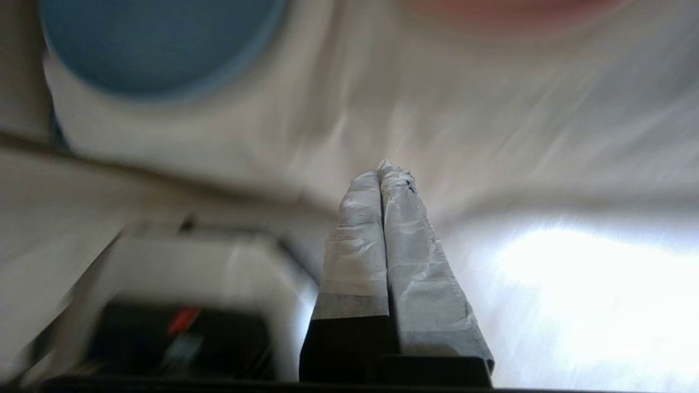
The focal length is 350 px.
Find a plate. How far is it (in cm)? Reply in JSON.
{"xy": [159, 43], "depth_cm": 28.1}
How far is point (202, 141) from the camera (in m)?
0.284
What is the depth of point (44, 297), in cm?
84.8
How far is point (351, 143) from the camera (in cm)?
27.9
